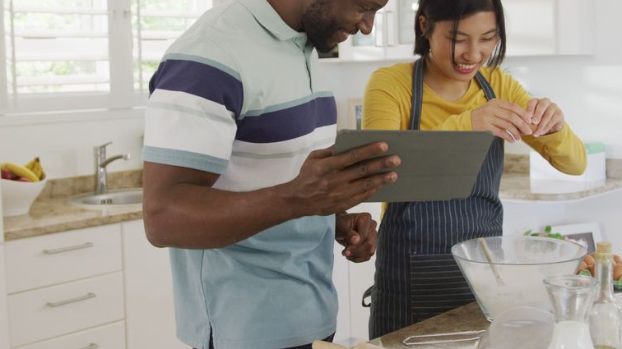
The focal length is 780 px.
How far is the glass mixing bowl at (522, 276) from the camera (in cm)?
130.5
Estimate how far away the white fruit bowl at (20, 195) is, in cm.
288.3
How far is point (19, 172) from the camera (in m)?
2.96
